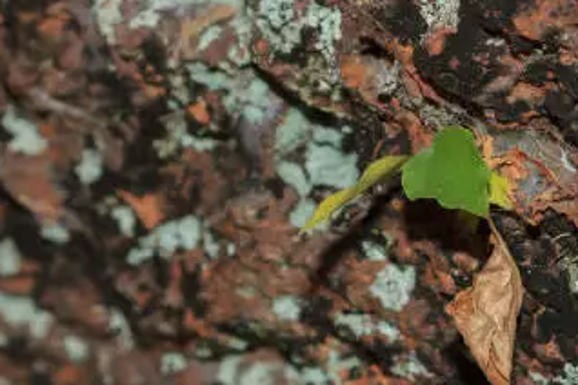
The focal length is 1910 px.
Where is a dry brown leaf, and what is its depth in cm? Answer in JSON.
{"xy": [491, 313], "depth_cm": 32.3}
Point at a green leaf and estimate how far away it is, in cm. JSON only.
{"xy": [357, 189], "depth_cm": 32.6}
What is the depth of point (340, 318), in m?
0.357
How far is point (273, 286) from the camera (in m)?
0.361
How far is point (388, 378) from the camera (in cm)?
35.6
